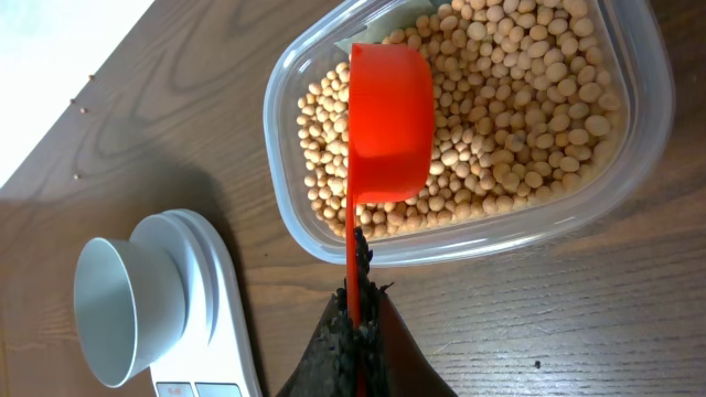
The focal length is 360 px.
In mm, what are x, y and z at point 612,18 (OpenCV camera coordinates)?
(83, -57, 112)

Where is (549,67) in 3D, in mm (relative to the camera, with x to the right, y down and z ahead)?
(74, -47, 131)

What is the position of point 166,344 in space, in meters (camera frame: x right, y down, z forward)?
(-0.147, 0.119, 0.285)

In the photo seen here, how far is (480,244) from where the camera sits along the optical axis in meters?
0.135

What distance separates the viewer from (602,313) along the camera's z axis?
16.8 cm

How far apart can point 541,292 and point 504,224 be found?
0.256 ft

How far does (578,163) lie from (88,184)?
59.7 centimetres

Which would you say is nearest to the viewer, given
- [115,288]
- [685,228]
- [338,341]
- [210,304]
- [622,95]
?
[338,341]

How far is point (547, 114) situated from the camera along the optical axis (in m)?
0.137

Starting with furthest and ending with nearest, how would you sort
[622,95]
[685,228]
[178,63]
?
[178,63]
[685,228]
[622,95]

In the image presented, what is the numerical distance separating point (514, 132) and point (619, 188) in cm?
4.8

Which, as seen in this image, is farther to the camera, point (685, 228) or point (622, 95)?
point (685, 228)

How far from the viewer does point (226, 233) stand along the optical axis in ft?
1.082

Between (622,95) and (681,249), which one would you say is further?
(681,249)

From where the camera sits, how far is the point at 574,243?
17.4 cm

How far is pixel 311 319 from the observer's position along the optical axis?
272 mm

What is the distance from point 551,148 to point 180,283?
0.939 feet

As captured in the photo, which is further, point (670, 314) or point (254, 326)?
point (254, 326)

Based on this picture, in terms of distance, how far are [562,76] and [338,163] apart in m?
0.105

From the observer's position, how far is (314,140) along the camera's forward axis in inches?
7.61

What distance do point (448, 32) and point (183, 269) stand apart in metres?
0.270

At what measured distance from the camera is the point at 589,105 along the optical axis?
0.414 ft

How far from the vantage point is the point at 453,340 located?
21.0cm
